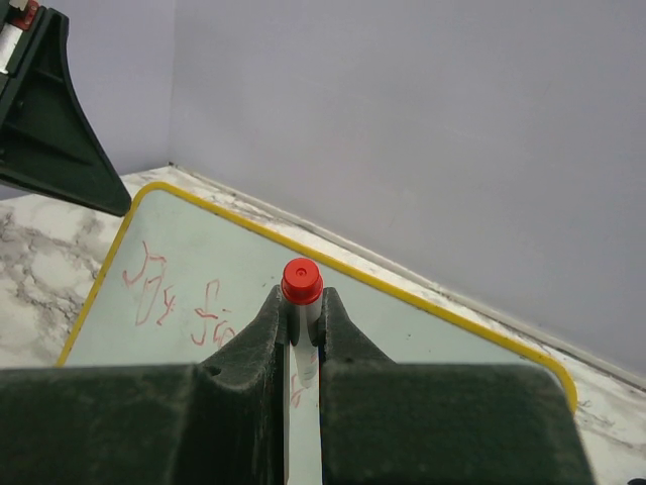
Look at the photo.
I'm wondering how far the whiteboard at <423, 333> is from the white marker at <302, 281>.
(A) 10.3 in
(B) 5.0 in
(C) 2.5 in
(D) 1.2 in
(B) 5.0 in

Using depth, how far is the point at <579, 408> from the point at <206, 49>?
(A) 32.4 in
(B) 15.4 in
(A) 32.4 in

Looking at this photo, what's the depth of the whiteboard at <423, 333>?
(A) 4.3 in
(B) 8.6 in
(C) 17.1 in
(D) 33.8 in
(B) 8.6 in

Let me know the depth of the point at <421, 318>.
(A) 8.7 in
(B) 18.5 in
(A) 8.7 in

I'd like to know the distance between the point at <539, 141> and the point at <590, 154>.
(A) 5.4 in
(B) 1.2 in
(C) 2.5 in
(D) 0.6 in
(C) 2.5 in

